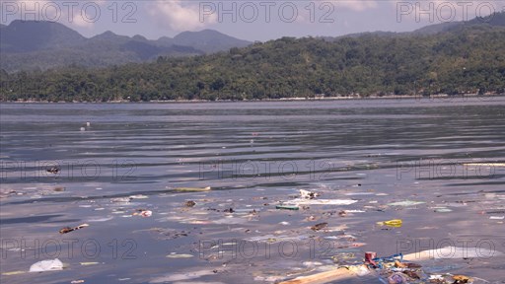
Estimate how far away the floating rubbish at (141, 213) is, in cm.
1305.5
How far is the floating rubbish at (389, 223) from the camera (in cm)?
1170.3
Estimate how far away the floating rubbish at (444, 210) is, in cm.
1296.1
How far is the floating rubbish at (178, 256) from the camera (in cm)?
994.9
